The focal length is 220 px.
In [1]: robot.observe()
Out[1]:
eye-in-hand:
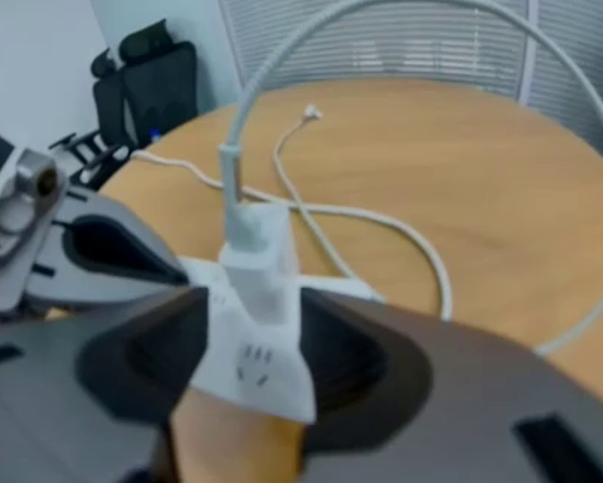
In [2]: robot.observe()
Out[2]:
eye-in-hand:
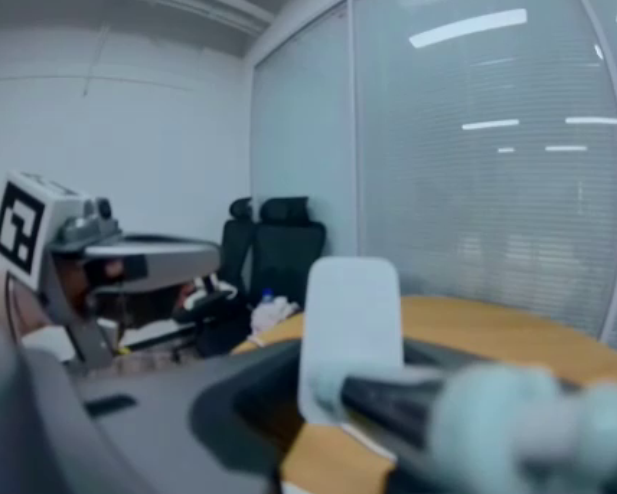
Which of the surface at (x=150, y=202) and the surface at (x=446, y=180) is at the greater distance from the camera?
the surface at (x=150, y=202)
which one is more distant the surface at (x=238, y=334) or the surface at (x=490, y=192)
the surface at (x=238, y=334)
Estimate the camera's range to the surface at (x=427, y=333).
518 mm
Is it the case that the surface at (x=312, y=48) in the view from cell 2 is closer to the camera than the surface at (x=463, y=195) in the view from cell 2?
no
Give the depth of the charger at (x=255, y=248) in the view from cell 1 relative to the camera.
109 mm
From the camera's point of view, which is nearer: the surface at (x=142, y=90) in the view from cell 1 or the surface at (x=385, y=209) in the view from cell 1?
the surface at (x=385, y=209) in the view from cell 1
